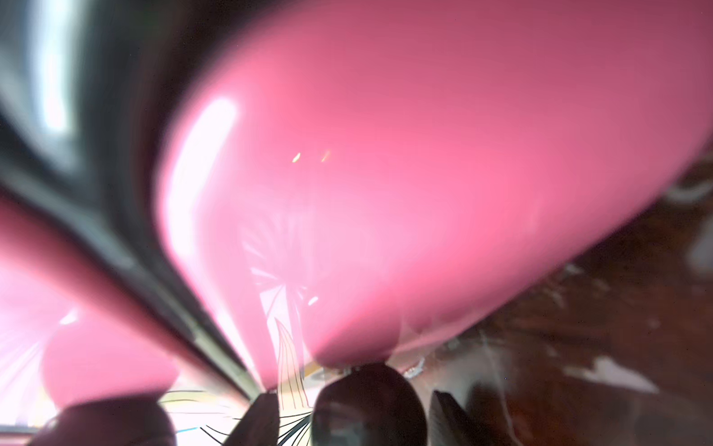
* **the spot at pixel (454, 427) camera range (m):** 0.08
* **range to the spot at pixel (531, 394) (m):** 0.07
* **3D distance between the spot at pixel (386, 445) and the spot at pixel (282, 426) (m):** 0.52
